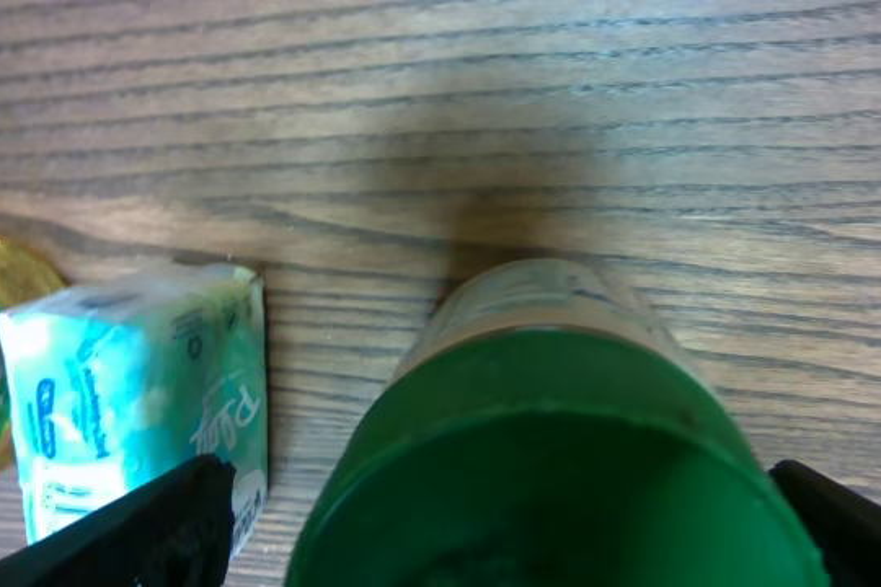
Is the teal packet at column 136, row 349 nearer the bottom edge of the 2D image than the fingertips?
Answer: no
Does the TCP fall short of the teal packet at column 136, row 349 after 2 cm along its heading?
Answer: no
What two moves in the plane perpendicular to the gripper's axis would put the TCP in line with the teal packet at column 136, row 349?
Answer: left: 6.7 cm and up: 2.3 cm
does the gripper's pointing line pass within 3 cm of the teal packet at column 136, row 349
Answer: no
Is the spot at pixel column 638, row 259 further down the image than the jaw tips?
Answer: no
